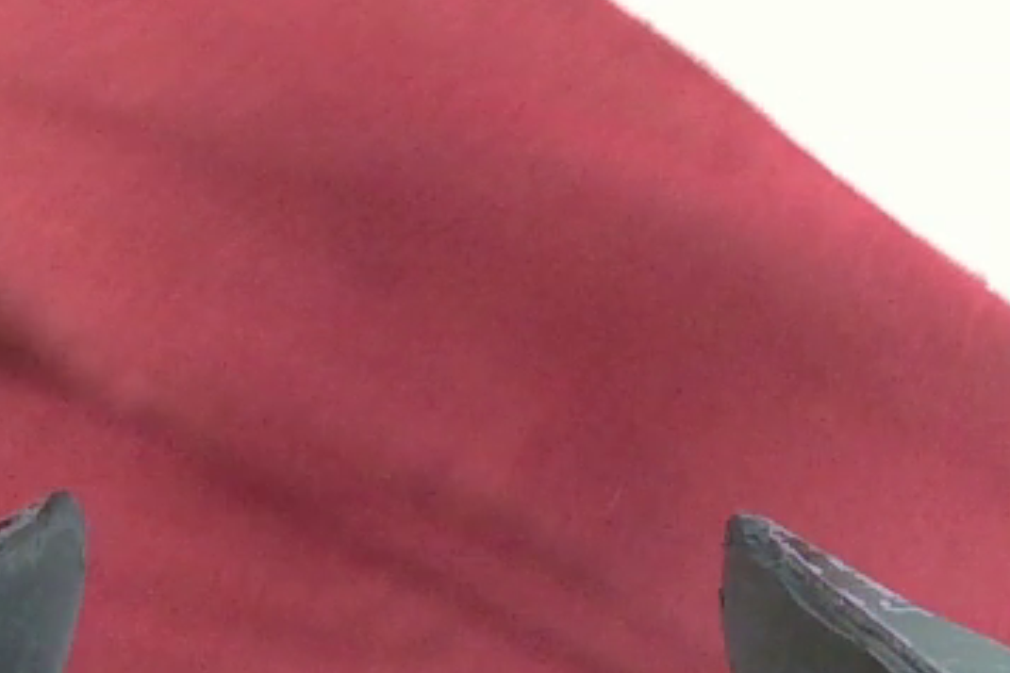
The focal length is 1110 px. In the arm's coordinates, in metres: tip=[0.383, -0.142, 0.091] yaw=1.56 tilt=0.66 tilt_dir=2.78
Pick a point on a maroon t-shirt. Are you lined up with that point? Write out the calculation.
Maroon t-shirt: pixel (41, 111)
Where the gripper would land if lowered vertically: (319, 396)
Gap right in the picture ~ -0.048 m
Gap up in the picture ~ 0.054 m
Picture right, in the arm's axes = (cos(yaw), sin(yaw)) = (cos(1.56), sin(1.56)) = (0.011, 1.000)
Picture up, in the arm's axes = (-sin(yaw), cos(yaw)) = (-1.000, 0.011)
Move = gap right * picture right + gap up * picture up = -0.048 * (0.011, 1.000) + 0.054 * (-1.000, 0.011) = (-0.055, -0.047) m
Target = tip + move = (0.383, -0.142) + (-0.055, -0.047) = (0.328, -0.189) m
Distance to move = sqrt((-0.055)**2 + (-0.047)**2) = 0.072 m
Lined up (within 0.02 m)? 0.072 >= 0.02, so no
